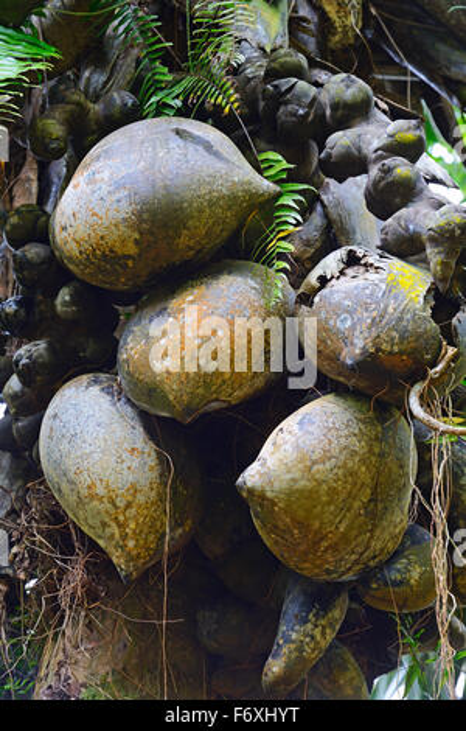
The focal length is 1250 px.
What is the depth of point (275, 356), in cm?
217.3
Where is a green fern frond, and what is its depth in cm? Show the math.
Location: (281, 220)
Edges: (272, 302), (281, 156)
Apparent span = sqrt((281 - 272)^2 + (302 - 156)^2) = 146 px
Real span ≈ 26.8 cm
Depth = focal length * real span / apparent span = 1250 * 26.8 / 146 = 229.5 cm
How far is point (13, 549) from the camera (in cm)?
245.1
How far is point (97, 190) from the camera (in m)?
2.163
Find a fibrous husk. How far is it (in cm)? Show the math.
Location: (154, 202)
Edges: (55, 249), (244, 159)
Apparent span = sqrt((244 - 55)^2 + (249 - 159)^2) = 209 px
Real span ≈ 36.4 cm
Depth = focal length * real span / apparent span = 1250 * 36.4 / 209 = 217.7 cm
